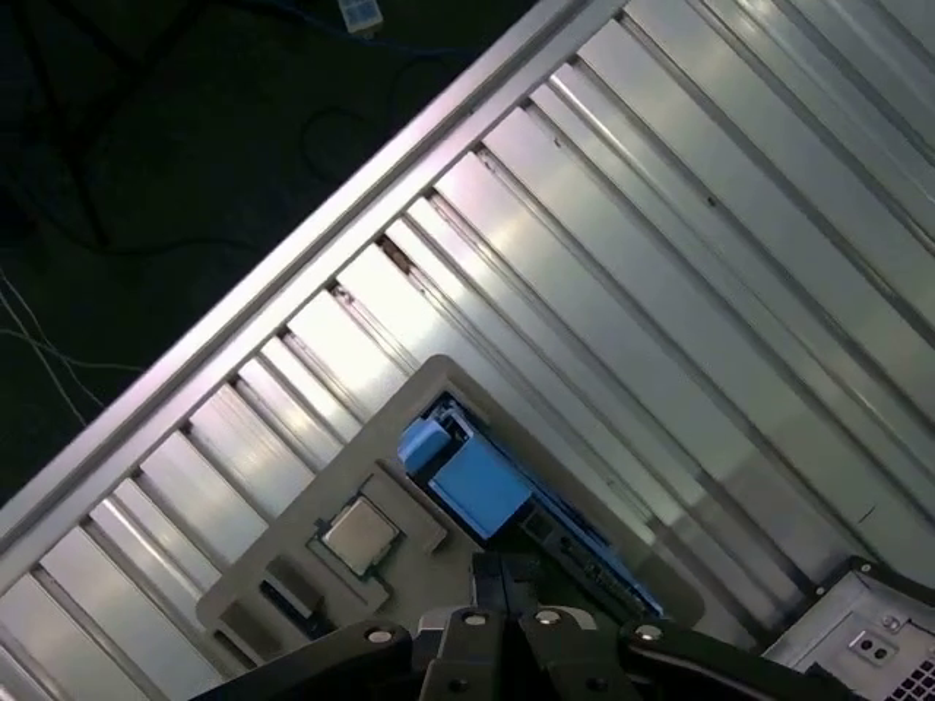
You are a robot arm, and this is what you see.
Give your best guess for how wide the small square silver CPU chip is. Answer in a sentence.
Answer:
My estimate is 32 mm.
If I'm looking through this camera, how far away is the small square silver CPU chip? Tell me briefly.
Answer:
Looks like 321 mm.
